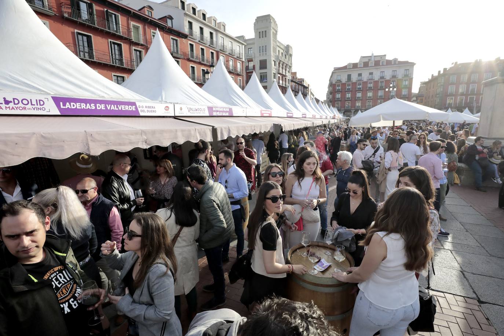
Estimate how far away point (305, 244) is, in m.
2.365
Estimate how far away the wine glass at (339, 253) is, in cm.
232.8
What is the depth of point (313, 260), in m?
2.303
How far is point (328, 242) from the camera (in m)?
2.535
